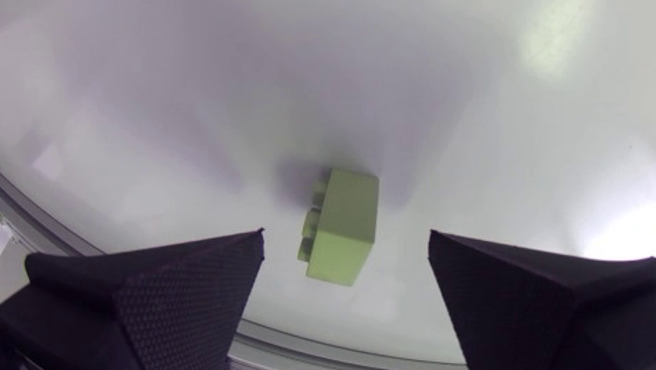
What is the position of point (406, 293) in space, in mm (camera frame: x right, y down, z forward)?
(46, 66, 178)

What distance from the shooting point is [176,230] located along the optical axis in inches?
6.98

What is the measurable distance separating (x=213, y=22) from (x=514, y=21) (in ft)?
0.308

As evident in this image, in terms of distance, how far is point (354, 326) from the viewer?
0.225 metres

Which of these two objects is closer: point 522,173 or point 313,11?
point 313,11

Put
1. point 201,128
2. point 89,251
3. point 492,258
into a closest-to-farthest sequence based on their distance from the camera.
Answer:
point 492,258, point 201,128, point 89,251

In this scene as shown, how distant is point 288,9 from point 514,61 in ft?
0.233

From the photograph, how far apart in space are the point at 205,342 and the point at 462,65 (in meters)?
0.109

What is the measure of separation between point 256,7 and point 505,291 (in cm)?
10.3

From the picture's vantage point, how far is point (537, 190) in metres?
0.110

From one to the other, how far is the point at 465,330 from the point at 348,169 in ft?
0.235

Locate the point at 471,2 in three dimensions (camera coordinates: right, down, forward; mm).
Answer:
(40, -51, 71)

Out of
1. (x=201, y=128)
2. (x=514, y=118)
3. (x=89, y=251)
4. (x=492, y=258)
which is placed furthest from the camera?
(x=89, y=251)

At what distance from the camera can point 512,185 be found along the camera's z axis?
111 mm

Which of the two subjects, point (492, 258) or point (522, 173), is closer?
point (492, 258)

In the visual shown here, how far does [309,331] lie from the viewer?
0.815 ft

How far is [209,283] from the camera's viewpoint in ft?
0.247

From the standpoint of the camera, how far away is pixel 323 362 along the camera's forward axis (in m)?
0.254

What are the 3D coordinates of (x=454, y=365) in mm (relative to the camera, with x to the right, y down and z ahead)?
(128, 194, 274)

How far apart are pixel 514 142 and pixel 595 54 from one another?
0.045m

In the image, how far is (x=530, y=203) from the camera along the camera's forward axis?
0.115m

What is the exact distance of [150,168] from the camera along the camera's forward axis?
143mm

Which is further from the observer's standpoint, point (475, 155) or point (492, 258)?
point (475, 155)
